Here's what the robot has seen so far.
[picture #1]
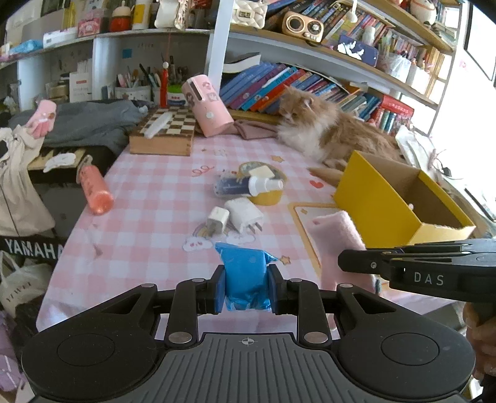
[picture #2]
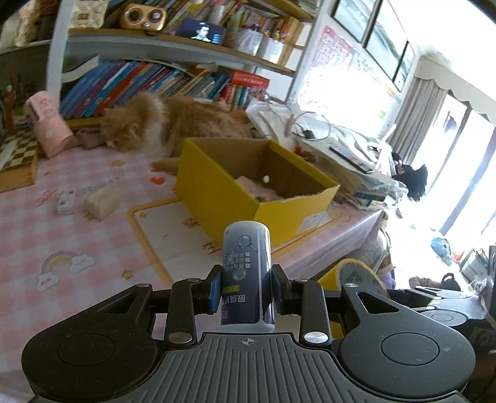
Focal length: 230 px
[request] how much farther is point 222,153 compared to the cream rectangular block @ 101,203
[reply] 15.3 cm
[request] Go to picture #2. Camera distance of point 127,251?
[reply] 30.1 cm
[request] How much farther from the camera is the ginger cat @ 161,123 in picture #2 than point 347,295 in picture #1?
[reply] 46.6 cm
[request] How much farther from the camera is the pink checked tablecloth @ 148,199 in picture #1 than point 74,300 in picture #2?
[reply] 15.3 cm
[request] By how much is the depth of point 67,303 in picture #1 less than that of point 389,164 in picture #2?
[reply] 225.8 cm
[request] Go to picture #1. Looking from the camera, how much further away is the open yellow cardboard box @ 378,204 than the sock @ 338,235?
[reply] 14.4 cm
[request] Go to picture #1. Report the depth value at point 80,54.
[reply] 60.2 cm
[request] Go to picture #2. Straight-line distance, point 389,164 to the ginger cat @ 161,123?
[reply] 276.9 cm
